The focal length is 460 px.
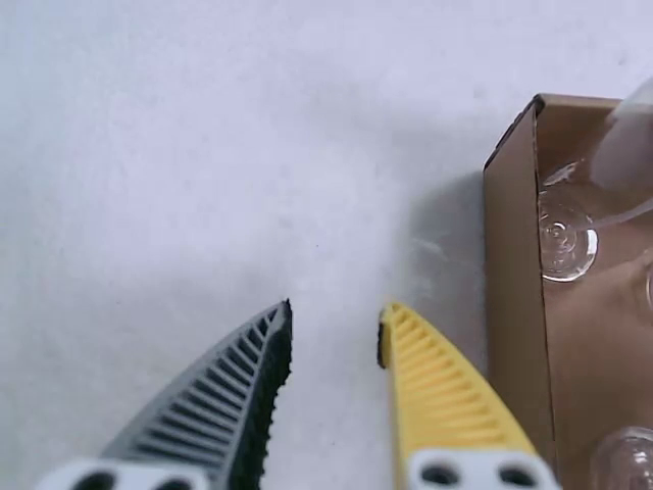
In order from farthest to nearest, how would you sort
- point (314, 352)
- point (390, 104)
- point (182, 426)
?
point (390, 104), point (314, 352), point (182, 426)

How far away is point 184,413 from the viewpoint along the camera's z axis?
0.290 feet

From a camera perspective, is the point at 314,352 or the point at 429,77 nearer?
the point at 314,352

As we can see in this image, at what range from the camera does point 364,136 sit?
0.210 meters

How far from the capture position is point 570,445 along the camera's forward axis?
168mm

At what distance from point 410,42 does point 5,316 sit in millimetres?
215

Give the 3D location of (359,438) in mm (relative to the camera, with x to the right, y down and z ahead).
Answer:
(12, 69, 166)

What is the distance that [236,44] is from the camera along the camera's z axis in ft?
0.734

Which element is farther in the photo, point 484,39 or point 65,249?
point 484,39

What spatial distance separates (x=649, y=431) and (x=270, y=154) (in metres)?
0.184

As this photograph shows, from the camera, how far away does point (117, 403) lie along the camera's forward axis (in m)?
0.167

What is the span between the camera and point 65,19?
221 mm

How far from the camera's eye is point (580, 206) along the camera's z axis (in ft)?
0.660

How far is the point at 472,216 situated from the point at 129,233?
0.474 ft

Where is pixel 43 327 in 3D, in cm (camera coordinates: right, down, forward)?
(-10.7, 3.1, 17.5)

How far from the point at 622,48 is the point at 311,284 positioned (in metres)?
0.203

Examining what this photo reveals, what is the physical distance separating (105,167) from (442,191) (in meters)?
0.146

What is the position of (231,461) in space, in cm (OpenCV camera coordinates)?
(-1.6, 3.6, 7.7)

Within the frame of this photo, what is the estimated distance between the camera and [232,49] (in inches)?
8.76

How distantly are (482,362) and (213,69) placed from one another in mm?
175

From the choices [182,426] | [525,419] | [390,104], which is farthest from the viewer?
[390,104]

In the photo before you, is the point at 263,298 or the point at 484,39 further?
the point at 484,39

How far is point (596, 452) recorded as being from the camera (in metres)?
0.167
